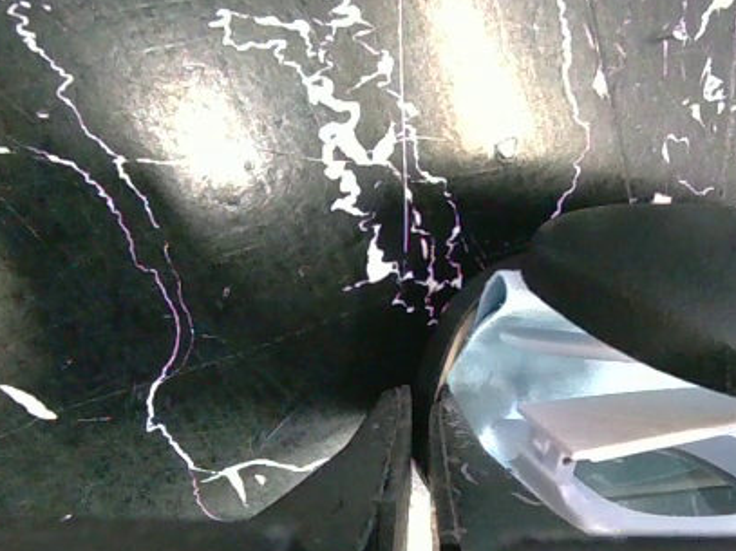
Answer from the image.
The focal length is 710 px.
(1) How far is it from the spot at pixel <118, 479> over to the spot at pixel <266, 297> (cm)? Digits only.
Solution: 4.4
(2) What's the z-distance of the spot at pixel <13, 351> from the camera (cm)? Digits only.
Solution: 12.1
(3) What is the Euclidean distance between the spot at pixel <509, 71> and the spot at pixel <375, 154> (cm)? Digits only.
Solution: 3.3
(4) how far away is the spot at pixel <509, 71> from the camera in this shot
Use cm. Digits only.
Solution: 14.4
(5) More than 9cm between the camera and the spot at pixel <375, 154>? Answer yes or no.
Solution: yes
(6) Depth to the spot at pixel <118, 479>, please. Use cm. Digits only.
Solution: 13.3
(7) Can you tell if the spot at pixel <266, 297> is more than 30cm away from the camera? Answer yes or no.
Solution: no
